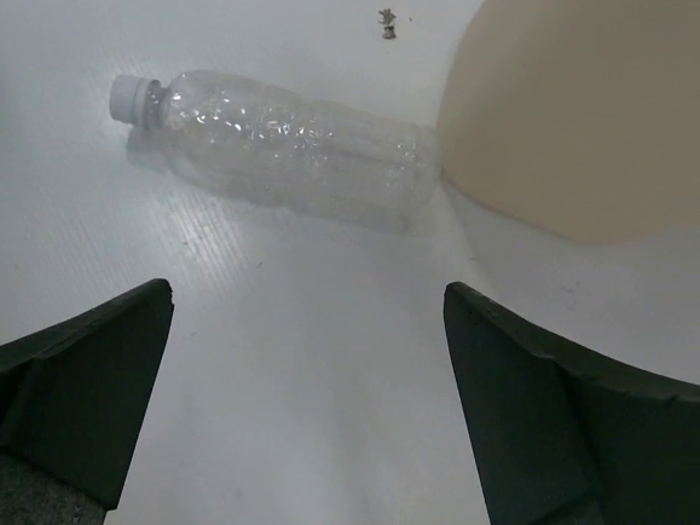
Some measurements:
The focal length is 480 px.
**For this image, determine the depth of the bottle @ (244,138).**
About 13.4 inches

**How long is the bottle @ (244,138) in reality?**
About 9.2 inches

